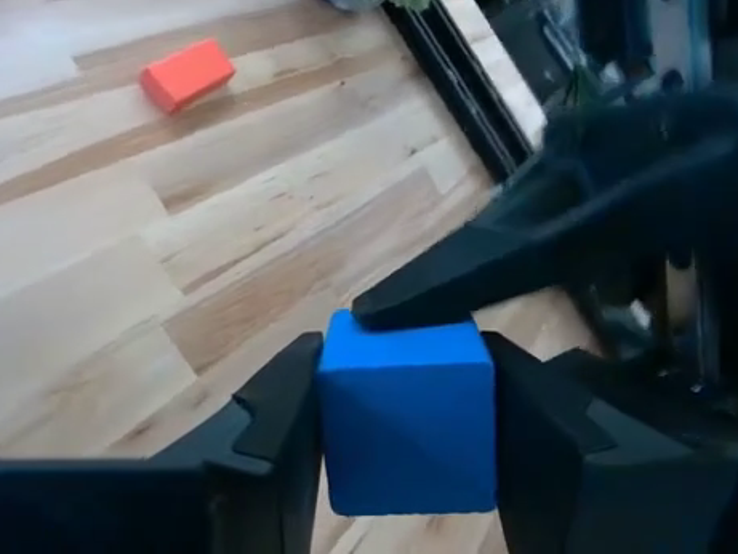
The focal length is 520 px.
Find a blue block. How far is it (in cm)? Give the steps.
Location: (404, 380)
Edges: (405, 331), (408, 513)
Size in the image = √((408 - 405)² + (513 - 331)²) = 182 px
Physical size ≈ 3.2 cm
Depth = focal length × physical size / size in the image = 520 × 3.2 / 182 = 9.1 cm
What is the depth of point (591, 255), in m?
0.11
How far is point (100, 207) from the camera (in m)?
0.30
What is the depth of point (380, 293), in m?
0.11
